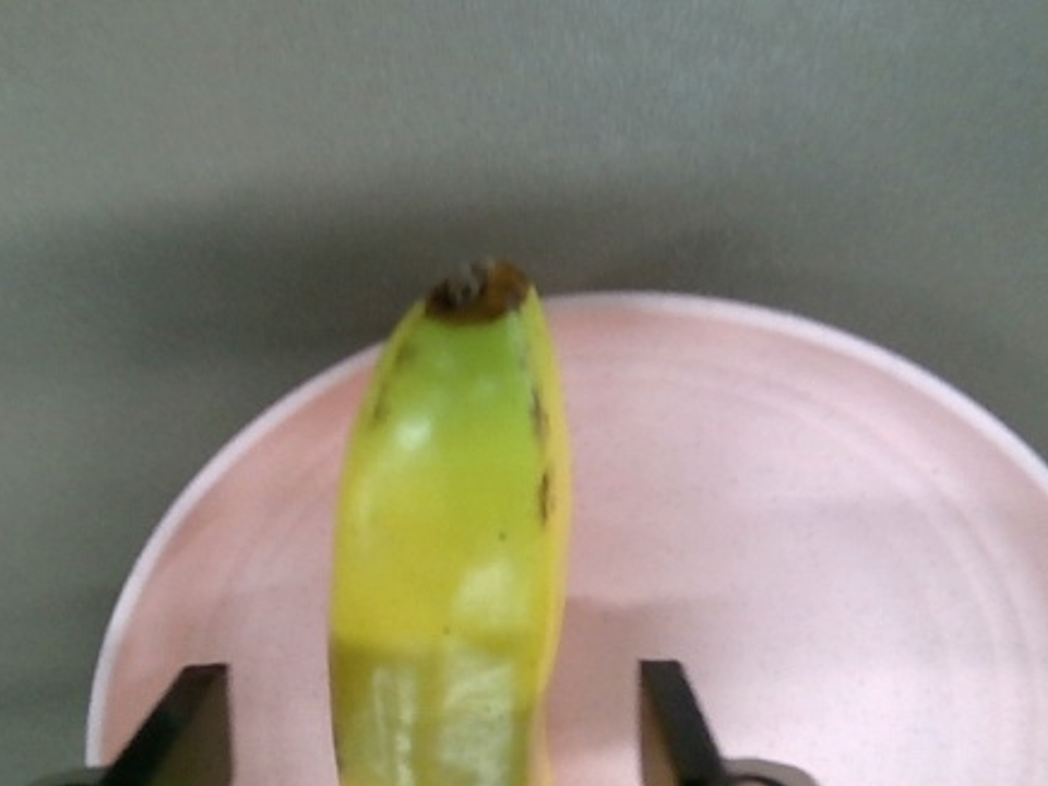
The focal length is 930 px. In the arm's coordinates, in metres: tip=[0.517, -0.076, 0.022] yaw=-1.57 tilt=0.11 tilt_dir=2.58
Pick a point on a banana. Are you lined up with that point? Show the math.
Banana: at (453, 493)
Spot straight below the gripper: (432, 698)
Gap right in the picture ≈ 0.007 m
Gap up in the picture ≈ 0.047 m
Picture right, in the arm's axes = (cos(yaw), sin(yaw)) = (cos(-1.57), sin(-1.57)) = (0.001, -1.000)
Picture up, in the arm's axes = (-sin(yaw), cos(yaw)) = (1.000, 0.001)
Move = gap right · picture right + gap up · picture up = 0.007 · (0.001, -1.000) + 0.047 · (1.000, 0.001) = (0.047, -0.007) m
New position = tip + move = (0.517, -0.076) + (0.047, -0.007) = (0.564, -0.083) m
Length of the move = √(0.047² + (-0.007)²) = 0.048 m
Lined up (within 0.02 m)? 0.048 ≥ 0.02, so no
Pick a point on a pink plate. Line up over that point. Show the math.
Pink plate: at (897, 614)
Spot straight below the gripper: (432, 698)
Gap right in the picture ≈ 0.087 m
Gap up in the picture ≈ 0.008 m
Picture right, in the arm's axes = (cos(yaw), sin(yaw)) = (cos(-1.57), sin(-1.57)) = (0.001, -1.000)
Picture up, in the arm's axes = (-sin(yaw), cos(yaw)) = (1.000, 0.001)
Move = gap right · picture right + gap up · picture up = 0.087 · (0.001, -1.000) + 0.008 · (1.000, 0.001) = (0.008, -0.087) m
New position = tip + move = (0.517, -0.076) + (0.008, -0.087) = (0.525, -0.163) m
Length of the move = √(0.008² + (-0.087)²) = 0.087 m
Lined up before the move (within 0.02 m)? 0.087 ≥ 0.02, so no
